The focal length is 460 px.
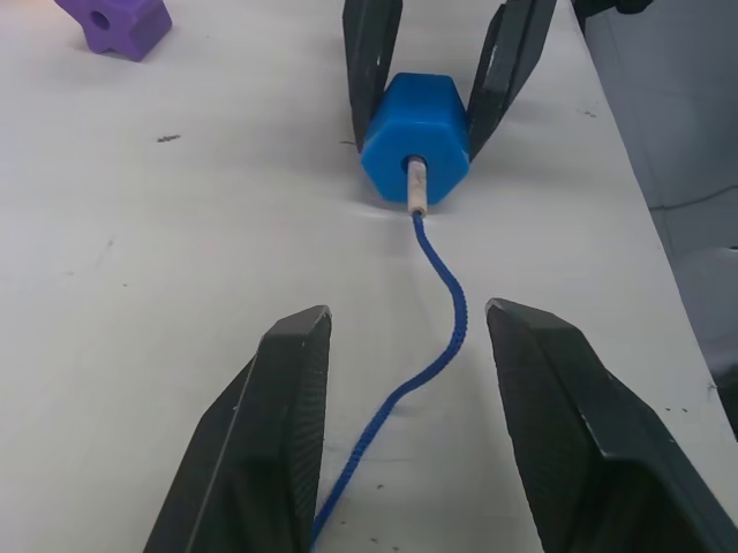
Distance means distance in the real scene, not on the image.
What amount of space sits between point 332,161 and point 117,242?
2.88 inches

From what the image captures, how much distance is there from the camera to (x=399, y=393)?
0.111 metres

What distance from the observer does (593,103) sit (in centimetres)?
18.9

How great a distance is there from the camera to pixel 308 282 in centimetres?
13.0

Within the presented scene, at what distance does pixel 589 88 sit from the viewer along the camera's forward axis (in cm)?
19.5

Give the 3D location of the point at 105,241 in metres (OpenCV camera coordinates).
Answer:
(-0.079, -0.011, 0.136)

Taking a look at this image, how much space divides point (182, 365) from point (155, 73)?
136 mm

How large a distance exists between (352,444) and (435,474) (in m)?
0.020

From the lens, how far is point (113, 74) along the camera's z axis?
18.5cm

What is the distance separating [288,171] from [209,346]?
0.067m

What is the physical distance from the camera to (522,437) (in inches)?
3.07

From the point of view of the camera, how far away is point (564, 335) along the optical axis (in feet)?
0.240

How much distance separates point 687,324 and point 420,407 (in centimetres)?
8.5

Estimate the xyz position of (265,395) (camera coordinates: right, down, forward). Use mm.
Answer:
(-15, 17, 64)

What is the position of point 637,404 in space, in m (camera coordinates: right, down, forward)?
(0.037, 0.018, 0.062)

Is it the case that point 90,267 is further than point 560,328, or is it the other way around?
point 90,267

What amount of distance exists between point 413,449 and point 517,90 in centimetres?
10.4

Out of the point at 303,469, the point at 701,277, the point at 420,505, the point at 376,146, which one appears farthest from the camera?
the point at 701,277

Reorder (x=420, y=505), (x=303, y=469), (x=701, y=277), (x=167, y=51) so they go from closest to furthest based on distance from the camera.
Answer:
(x=303, y=469), (x=420, y=505), (x=167, y=51), (x=701, y=277)

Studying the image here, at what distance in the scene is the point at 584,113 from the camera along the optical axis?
0.185m

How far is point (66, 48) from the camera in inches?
7.65

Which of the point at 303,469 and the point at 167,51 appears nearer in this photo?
the point at 303,469

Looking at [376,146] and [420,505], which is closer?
[420,505]
